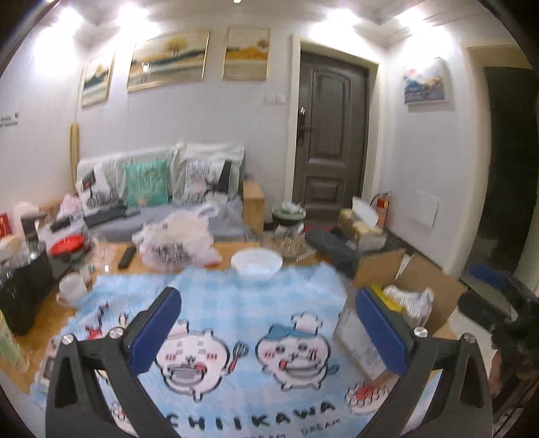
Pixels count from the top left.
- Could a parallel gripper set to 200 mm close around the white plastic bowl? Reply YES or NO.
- YES
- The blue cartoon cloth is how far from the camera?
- 314 mm
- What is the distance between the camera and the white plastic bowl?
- 601 mm
